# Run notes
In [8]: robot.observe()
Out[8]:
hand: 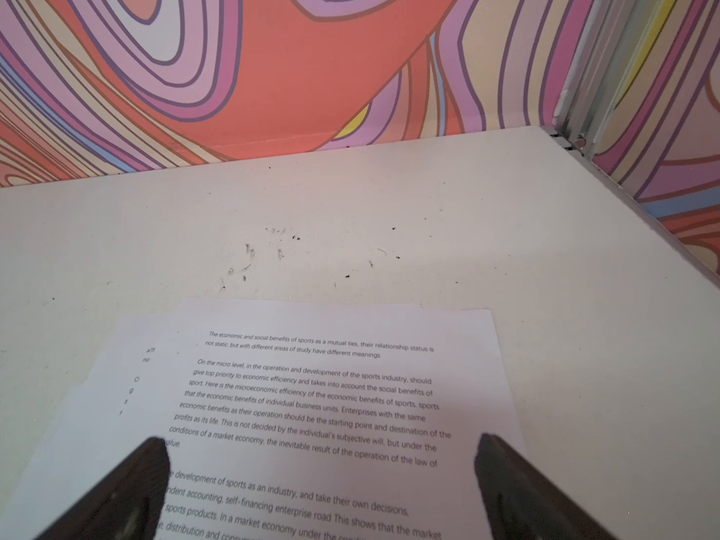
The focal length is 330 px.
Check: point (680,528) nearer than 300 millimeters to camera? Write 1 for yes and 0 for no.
1

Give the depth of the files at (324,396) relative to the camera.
~182 millimeters

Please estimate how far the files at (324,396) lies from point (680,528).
~152 millimeters

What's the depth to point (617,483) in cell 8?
~156 millimeters

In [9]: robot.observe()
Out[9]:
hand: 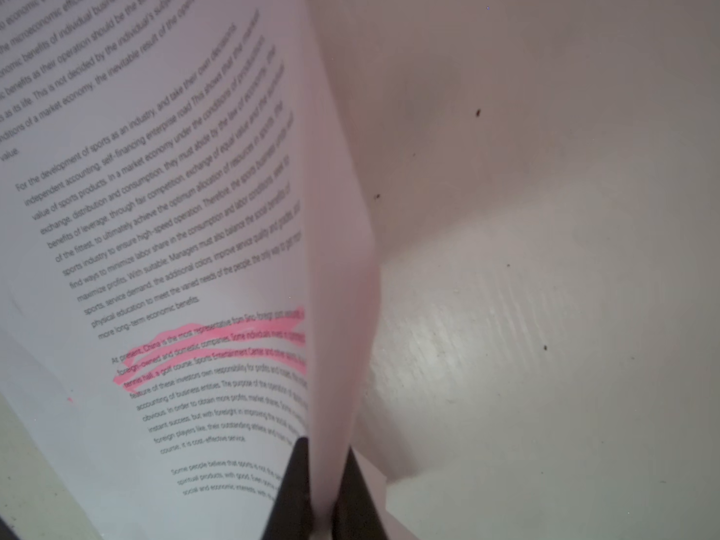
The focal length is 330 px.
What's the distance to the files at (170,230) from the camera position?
~134 millimeters

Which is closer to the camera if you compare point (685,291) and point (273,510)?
point (273,510)

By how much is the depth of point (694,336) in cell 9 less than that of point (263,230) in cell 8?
136 millimeters

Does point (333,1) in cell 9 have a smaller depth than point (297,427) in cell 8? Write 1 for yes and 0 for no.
1

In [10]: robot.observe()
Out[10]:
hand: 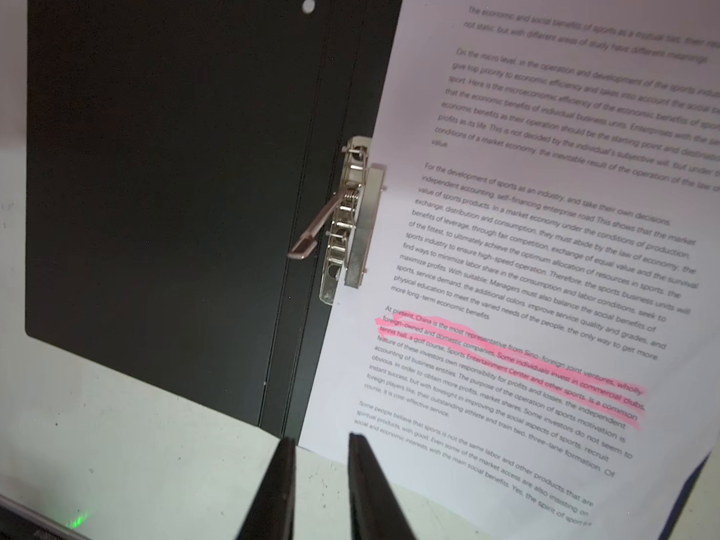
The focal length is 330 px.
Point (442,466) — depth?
~226 millimeters

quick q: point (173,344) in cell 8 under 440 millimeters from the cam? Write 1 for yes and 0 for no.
1

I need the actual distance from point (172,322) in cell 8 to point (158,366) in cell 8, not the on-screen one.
~32 millimeters

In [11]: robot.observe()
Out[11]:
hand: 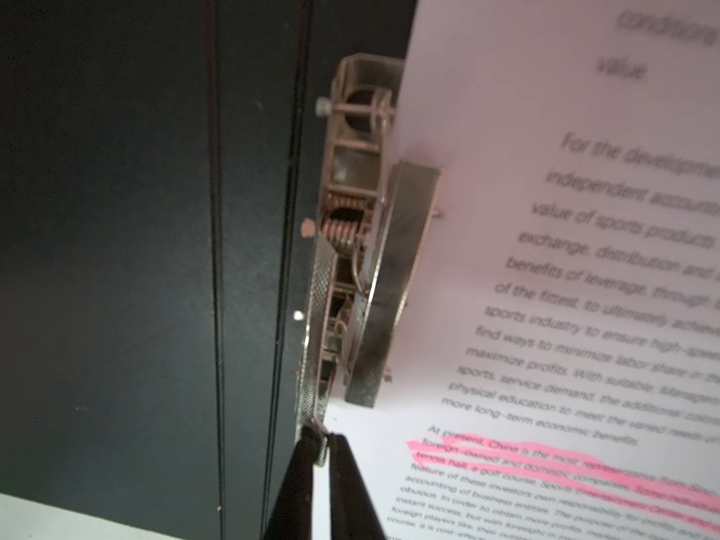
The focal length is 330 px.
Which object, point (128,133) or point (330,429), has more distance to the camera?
point (330,429)

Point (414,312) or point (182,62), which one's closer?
point (182,62)

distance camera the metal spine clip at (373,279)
~85 millimeters

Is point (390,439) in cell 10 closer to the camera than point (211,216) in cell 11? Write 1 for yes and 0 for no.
0

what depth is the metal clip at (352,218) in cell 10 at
~207 millimeters

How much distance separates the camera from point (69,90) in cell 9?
~118 millimeters

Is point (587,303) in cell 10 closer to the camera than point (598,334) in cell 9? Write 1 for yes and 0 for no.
0

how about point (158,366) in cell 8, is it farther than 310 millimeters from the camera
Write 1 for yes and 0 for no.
0

